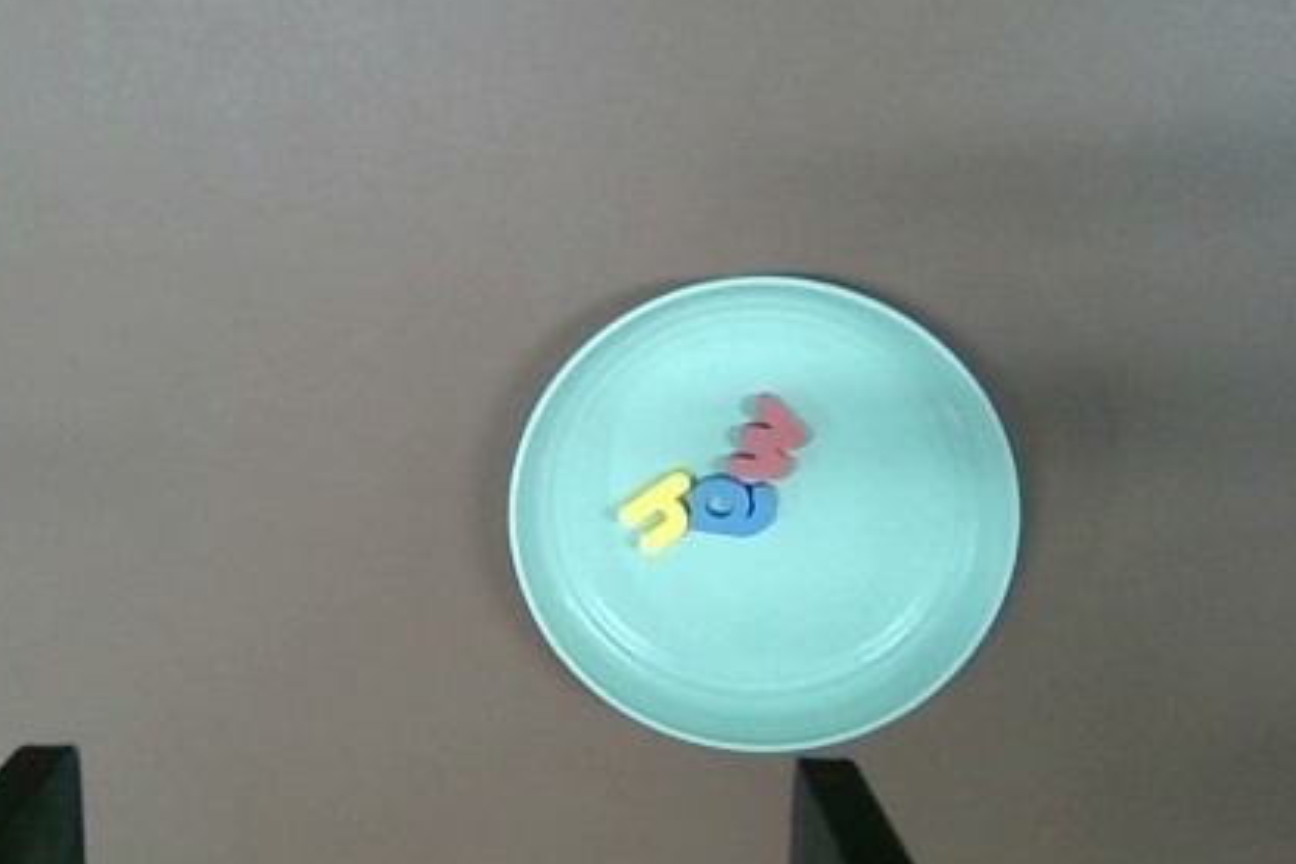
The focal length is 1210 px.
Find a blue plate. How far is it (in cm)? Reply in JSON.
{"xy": [800, 629], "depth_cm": 50.5}
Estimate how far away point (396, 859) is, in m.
0.559
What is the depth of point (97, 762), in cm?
56.7
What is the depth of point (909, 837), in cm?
52.5
